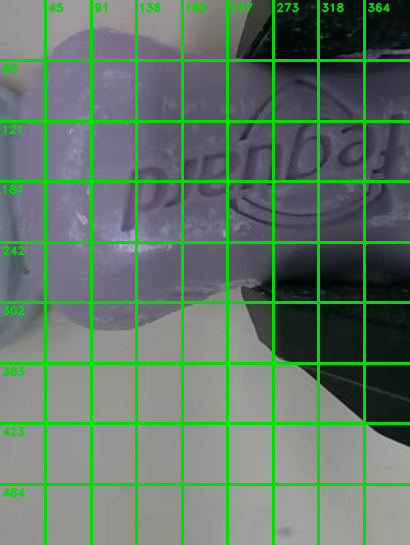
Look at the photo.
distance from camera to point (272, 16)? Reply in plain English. Looking through the camera, point (272, 16) is about 7.2 cm away.
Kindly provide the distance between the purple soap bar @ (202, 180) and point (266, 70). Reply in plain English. A straight line from the purple soap bar @ (202, 180) to point (266, 70) would be 2.0 cm long.
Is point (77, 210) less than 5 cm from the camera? No
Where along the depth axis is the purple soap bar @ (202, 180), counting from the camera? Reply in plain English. From the viewpoint of this photo, the purple soap bar @ (202, 180) is 7.9 cm away.
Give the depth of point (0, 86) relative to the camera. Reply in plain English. Point (0, 86) sits 10.3 cm from the camera.
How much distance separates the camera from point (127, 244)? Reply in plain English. Along the camera's viewing axis, point (127, 244) is 8.0 cm out.
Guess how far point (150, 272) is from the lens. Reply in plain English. The camera is separated from point (150, 272) by 8.2 cm.
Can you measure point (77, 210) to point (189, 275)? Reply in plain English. Point (189, 275) lies at a distance from point (77, 210) of about 1.9 cm.
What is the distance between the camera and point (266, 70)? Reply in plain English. The photo places point (266, 70) at a depth of 8.2 cm.
